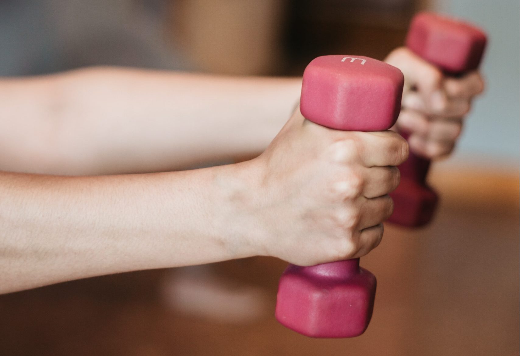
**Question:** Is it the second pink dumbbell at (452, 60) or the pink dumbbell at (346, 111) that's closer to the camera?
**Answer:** the pink dumbbell

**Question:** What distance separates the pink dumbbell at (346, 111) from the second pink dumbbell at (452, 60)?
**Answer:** about 23.9 cm

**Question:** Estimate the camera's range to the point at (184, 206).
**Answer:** about 52.4 cm

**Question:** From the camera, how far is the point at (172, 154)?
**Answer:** about 79.2 cm

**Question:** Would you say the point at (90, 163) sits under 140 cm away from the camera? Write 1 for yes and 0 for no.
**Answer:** 1

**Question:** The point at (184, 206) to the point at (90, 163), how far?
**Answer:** about 27.8 cm

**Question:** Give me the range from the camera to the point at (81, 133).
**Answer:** about 76.4 cm

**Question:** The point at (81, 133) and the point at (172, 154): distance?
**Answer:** about 8.4 cm

